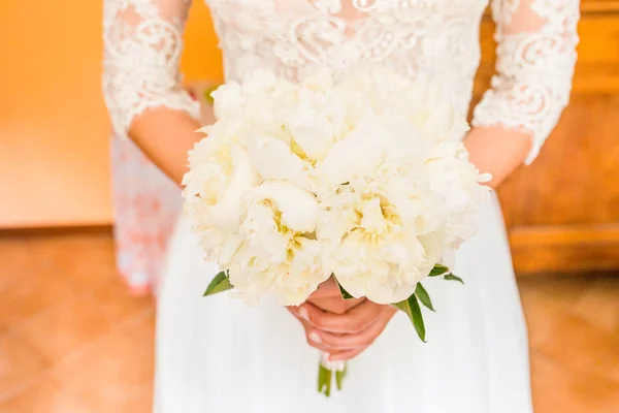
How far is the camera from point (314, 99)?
639 millimetres

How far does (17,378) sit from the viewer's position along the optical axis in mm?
2084

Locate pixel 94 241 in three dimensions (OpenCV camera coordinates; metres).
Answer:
(-0.95, 0.15, 2.75)

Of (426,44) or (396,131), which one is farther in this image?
(426,44)

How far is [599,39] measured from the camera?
71.7 inches

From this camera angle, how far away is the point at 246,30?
3.04 ft

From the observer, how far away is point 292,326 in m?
0.99

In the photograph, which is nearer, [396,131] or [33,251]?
[396,131]

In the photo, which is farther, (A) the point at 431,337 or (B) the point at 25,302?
(B) the point at 25,302

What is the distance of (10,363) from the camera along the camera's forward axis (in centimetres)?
214

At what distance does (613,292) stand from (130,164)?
6.00 feet

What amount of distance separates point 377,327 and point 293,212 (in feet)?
1.07

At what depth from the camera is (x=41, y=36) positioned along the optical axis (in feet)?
7.78

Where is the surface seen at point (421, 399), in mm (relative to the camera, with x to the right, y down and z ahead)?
(168, 288, 932)

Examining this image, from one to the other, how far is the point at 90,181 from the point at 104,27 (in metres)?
1.79

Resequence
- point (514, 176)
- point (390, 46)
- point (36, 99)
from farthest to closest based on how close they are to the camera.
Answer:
point (36, 99) > point (514, 176) > point (390, 46)

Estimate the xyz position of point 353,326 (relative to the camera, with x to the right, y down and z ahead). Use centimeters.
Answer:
(6, 16, 84)

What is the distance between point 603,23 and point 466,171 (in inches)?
56.5

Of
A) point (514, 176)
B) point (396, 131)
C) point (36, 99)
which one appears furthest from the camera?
point (36, 99)

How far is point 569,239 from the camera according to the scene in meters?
2.19

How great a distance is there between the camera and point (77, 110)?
251 centimetres

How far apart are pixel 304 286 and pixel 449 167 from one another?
192mm

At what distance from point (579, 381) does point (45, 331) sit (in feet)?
6.06
